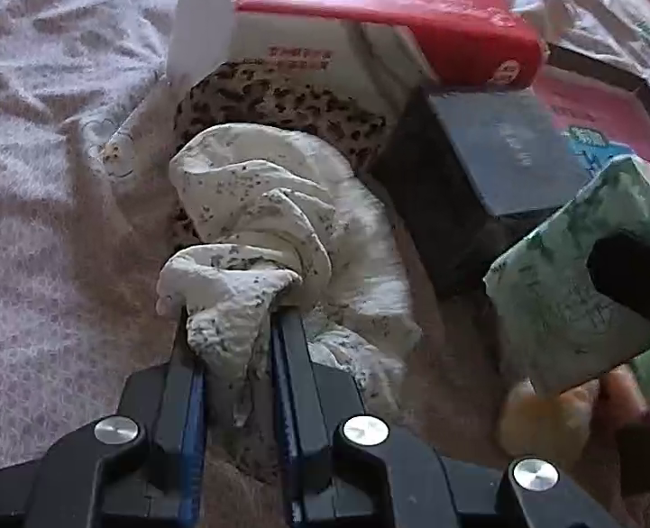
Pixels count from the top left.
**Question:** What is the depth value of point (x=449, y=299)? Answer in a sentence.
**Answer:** Point (x=449, y=299) sits about 25.0 cm away.

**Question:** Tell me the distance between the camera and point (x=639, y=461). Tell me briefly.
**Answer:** Looks like 22.1 cm.

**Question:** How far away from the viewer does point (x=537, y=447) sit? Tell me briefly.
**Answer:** Approximately 19.8 cm.

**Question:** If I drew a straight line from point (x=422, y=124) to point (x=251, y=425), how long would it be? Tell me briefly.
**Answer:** Approximately 17.4 cm.

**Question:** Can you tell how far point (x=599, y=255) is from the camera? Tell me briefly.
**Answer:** Depth: 14.4 cm.

